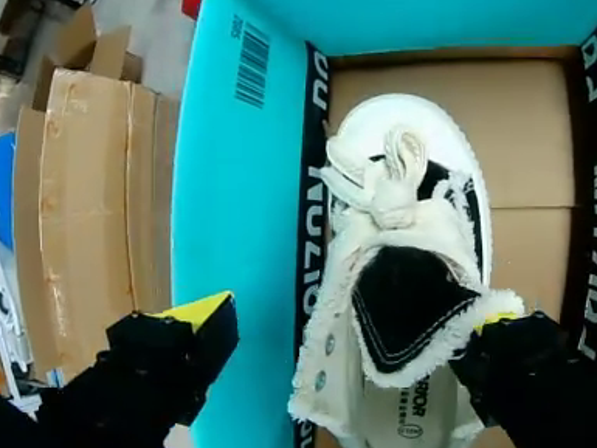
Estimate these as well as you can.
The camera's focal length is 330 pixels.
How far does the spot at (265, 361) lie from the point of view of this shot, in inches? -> 6.7 inches, roughly.
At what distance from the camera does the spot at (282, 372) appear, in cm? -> Depth: 18.3 centimeters.
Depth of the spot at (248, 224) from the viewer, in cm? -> Close to 15.6 centimeters.
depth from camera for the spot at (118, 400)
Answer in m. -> Roughly 0.057 meters from the viewpoint.
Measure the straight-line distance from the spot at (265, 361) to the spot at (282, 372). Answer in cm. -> Just about 2.1 centimeters.
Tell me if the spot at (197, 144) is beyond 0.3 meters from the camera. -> Nope
